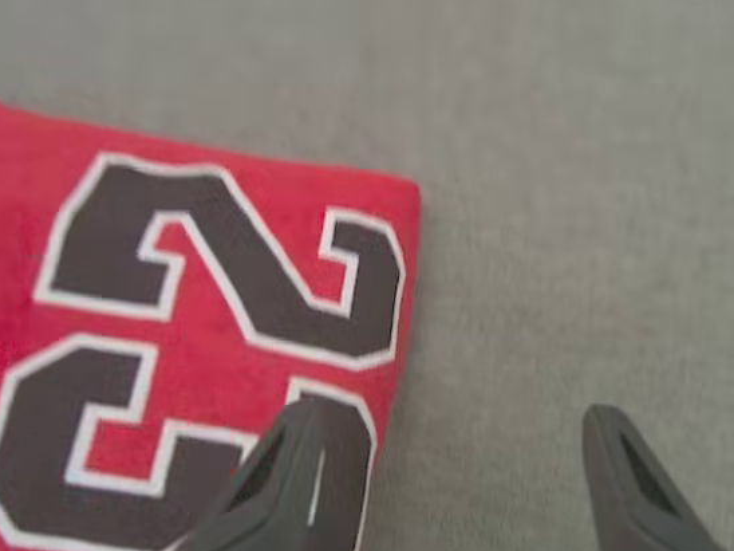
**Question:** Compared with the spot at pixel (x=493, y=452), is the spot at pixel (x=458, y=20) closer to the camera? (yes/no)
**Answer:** No

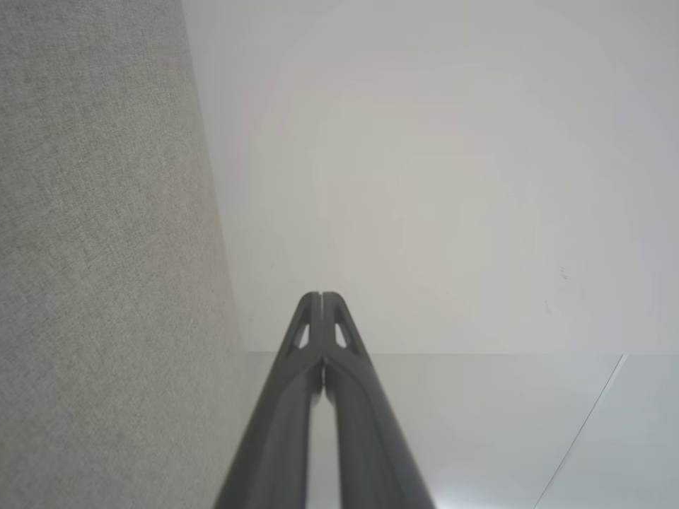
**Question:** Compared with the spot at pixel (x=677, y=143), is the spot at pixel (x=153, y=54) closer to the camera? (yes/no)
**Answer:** Yes

